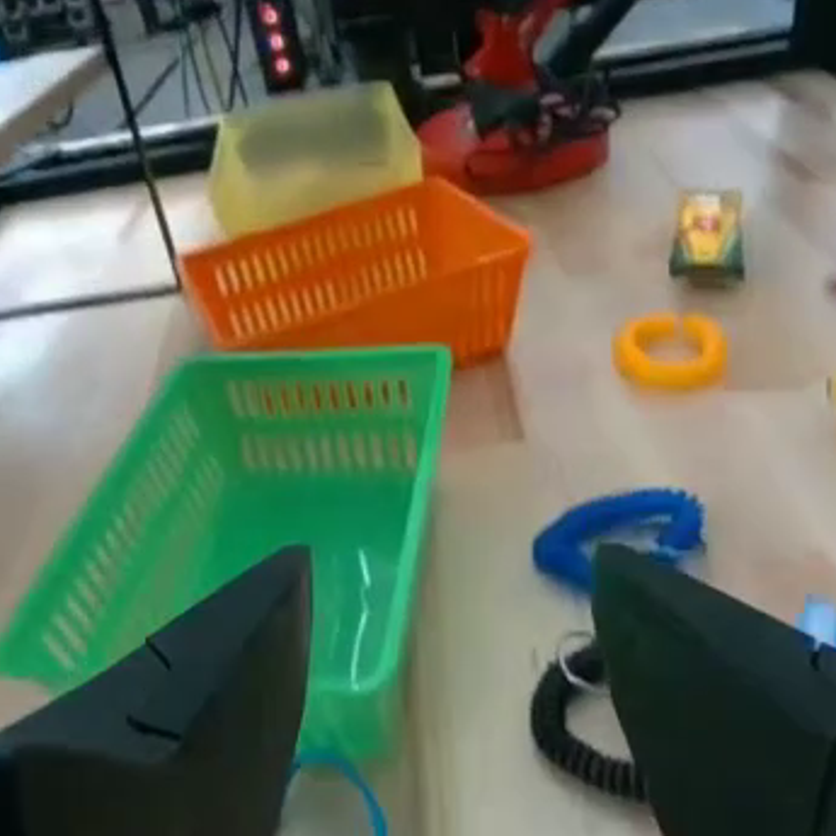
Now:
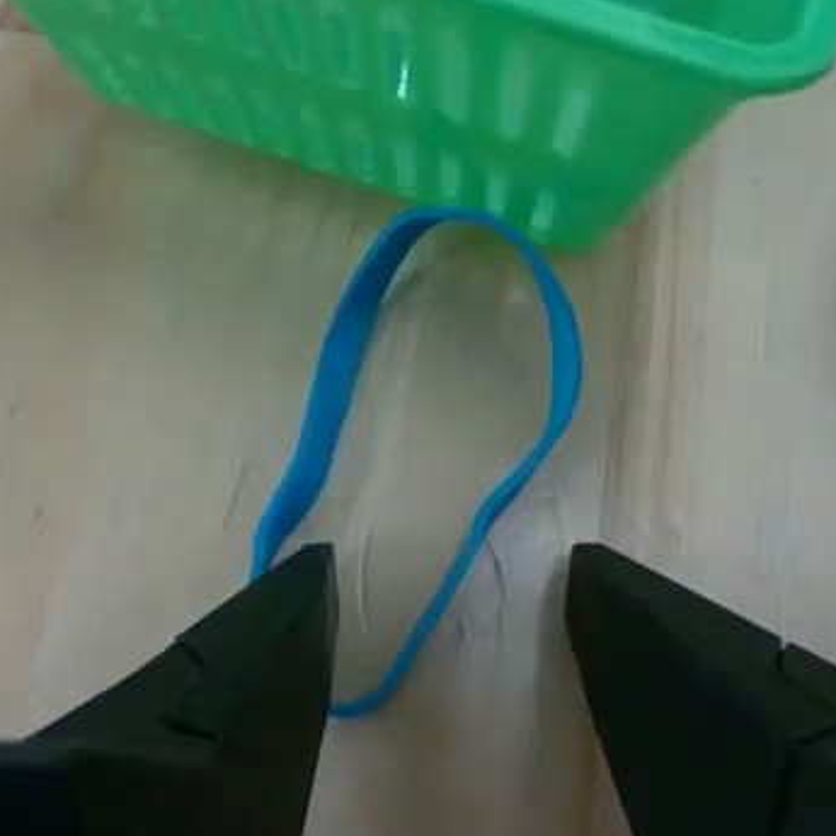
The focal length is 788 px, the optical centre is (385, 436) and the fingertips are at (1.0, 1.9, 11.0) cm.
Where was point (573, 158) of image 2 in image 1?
[340, 723]
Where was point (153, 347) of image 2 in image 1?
out of view
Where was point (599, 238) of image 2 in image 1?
[383, 752]
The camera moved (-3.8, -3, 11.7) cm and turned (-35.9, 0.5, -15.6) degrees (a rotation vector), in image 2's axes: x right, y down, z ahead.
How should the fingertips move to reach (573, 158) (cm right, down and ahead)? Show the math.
Same point in image 1: (340, 723)
Lens distortion: small
Without the rotation = (340, 723) rotated by (35.9, -0.5, 15.6) degrees = (328, 194)
Shift in x = 328 - 573 = -245 px
Pixels from centre = 328 - 385 = -57 px
Depth = (focal length × move right - pixels from centre × move ahead) / shift = (788 × (-3.8) - (-57) × 11.7) / (-245) = (-2994.4 - (-666.9)) / (-245) = -2327.5 / (-245) = 9.5 cm
Right of the camera = (x - centre x) × depth / focal length = (573 - 385) × 9.5 / 788 = 2.3 cm
Down from the camera = (y - centre y) × depth / focal length = (158 - 436) × 9.5 / 788 = -3.4 cm
Offset = (right, down, depth) - fingertips = (2.3, -3.4, 9.5) - (1.0, 1.9, 11.0) = (1.3, -5.3, -1.5) cm
Between the fingers? no
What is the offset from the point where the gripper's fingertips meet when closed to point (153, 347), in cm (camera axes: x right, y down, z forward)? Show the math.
Same point in image 1: out of view, so can't triangulate
Depth by eye ≈ 12.1 cm
Right of the camera = (x - centre x) × depth / focal length = (153 - 385) × 12.1 / 788 = -3.6 cm
Down from the camera = (y - centre y) × depth / focal length = (347 - 436) × 12.1 / 788 = -1.4 cm
Offset = (right, down, depth) - fingertips = (-3.6, -1.4, 12.1) - (1.0, 1.9, 11.0) = (-4.6, -3.3, 1.1) cm
Between the fingers? no
